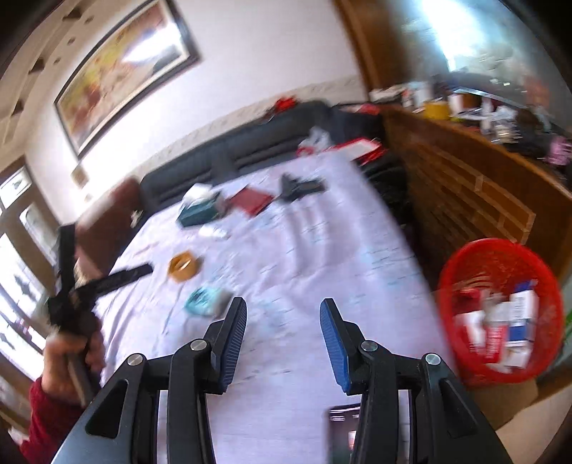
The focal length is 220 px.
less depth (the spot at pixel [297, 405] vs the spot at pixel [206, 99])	the spot at pixel [297, 405]
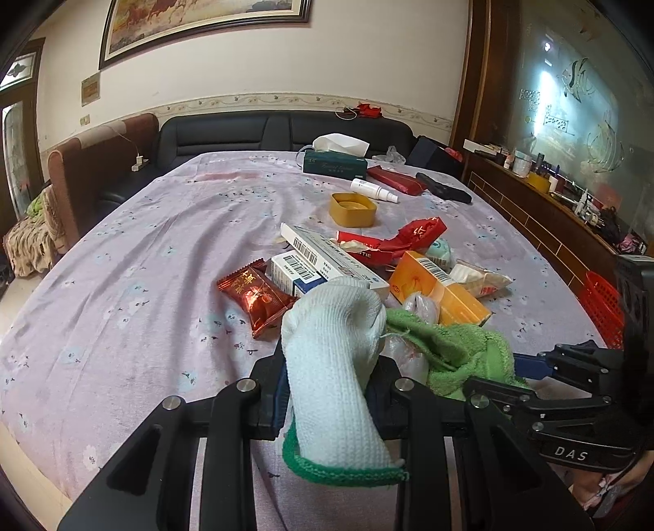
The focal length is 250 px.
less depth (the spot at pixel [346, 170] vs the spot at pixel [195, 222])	the spot at pixel [195, 222]
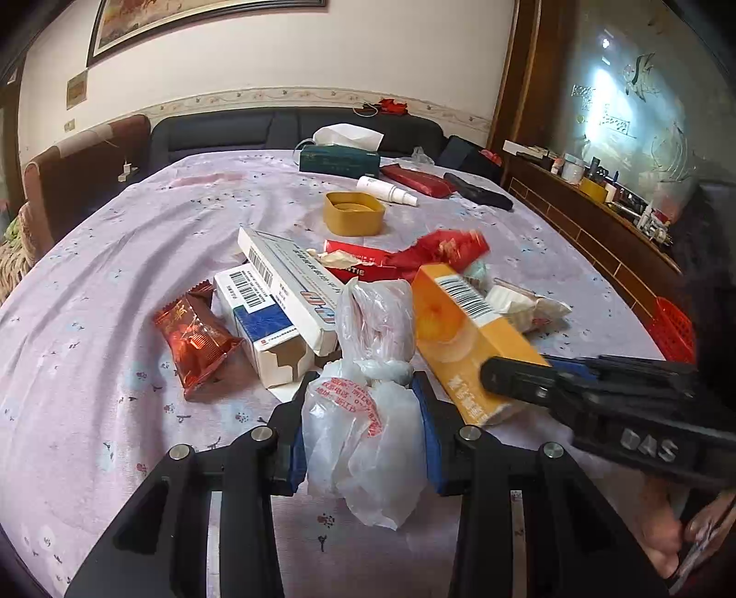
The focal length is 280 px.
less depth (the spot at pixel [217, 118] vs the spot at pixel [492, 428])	the spot at pixel [492, 428]
